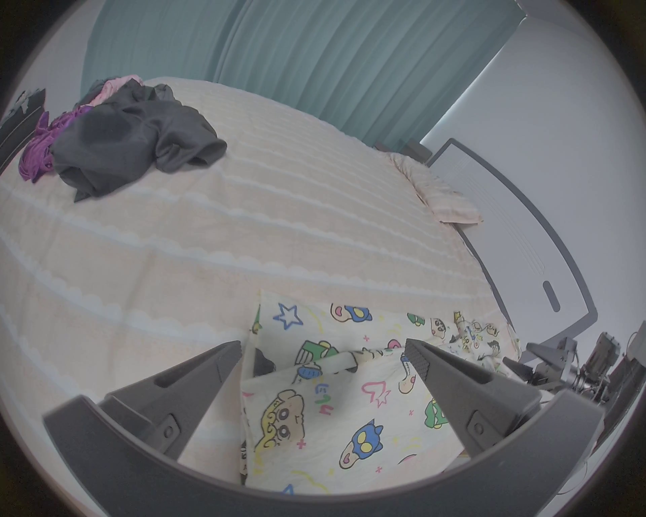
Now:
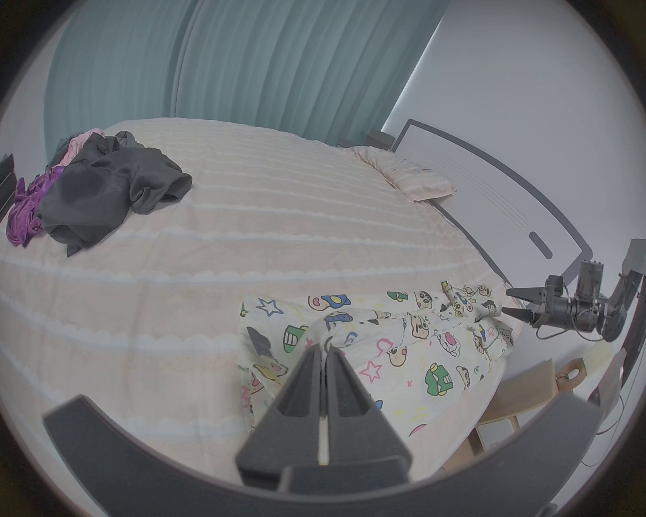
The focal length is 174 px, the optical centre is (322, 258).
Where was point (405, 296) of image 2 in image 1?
[422, 321]
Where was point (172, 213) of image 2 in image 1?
[198, 179]
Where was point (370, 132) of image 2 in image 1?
[409, 142]
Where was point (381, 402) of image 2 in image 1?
[381, 427]
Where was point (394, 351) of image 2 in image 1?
[404, 378]
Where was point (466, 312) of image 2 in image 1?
[473, 348]
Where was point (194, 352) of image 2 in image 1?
[196, 343]
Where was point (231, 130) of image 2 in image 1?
[272, 108]
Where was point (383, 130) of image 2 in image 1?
[422, 143]
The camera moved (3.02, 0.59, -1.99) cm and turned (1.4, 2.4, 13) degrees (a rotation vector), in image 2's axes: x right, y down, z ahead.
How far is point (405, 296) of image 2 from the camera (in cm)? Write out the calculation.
Same point in image 1: (422, 321)
Lens distortion: too large to triangulate
Depth ≈ 26.5 cm
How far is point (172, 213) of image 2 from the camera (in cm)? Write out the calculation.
Same point in image 1: (198, 179)
Lens distortion: too large to triangulate
Depth ≈ 22.0 cm
